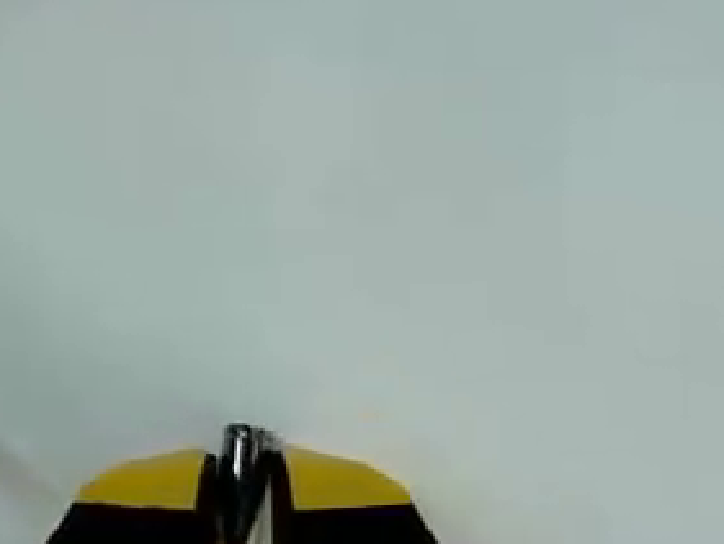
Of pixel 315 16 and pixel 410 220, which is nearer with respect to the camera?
pixel 410 220

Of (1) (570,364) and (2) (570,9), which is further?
(2) (570,9)

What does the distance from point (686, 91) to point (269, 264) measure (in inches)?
6.58

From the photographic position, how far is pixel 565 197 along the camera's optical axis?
155 mm

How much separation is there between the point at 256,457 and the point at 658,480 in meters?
0.101

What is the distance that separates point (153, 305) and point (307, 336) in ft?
0.147

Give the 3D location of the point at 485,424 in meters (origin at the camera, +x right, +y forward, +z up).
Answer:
(0.031, 0.128, -0.037)

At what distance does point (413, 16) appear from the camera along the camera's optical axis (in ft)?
0.640

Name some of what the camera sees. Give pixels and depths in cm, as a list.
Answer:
- metal pin (235, 540): 10.8 cm

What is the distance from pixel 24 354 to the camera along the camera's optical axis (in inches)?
5.39

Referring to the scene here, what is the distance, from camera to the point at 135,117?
0.582 feet

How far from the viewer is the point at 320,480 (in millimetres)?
99

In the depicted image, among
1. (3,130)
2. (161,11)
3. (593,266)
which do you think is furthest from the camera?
(161,11)

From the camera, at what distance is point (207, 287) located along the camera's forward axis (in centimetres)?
14.6

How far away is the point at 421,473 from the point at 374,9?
0.548 feet

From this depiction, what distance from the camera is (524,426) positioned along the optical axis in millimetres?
127

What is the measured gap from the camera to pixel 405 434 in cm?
12.7

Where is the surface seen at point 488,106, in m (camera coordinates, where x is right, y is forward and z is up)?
(0.044, 0.172, 0.053)
